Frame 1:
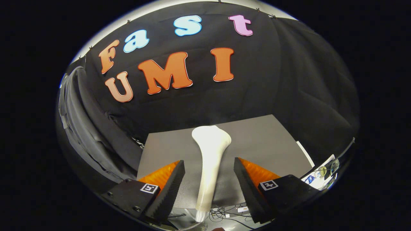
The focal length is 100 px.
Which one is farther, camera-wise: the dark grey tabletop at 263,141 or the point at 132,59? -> The point at 132,59
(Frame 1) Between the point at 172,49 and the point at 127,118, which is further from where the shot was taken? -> The point at 127,118
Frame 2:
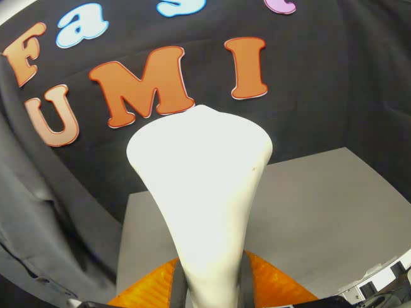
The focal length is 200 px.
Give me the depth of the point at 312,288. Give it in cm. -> ~17.9 cm
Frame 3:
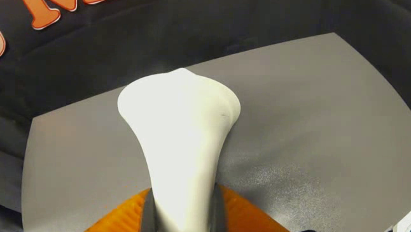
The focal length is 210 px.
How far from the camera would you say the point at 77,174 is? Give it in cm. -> ~19.6 cm
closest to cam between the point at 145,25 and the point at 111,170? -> The point at 111,170
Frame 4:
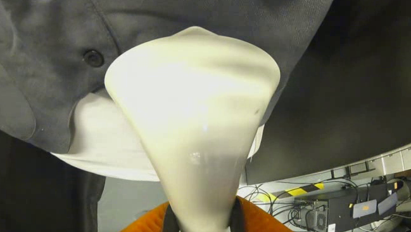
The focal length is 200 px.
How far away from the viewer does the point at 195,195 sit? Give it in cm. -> ~10.9 cm
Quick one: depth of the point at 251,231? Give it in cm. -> ~9.2 cm
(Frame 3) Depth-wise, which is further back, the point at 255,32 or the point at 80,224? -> The point at 255,32
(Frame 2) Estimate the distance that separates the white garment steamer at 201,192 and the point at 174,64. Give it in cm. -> ~77.9 cm
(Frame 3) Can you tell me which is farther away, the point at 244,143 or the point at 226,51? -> The point at 226,51
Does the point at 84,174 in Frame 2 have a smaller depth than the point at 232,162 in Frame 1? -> No
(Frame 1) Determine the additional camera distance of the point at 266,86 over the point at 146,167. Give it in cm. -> ~64.2 cm
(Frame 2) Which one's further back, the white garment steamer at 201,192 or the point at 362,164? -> The point at 362,164
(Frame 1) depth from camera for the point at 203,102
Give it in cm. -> ~92.4 cm
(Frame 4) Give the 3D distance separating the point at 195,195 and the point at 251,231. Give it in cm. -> ~4.0 cm
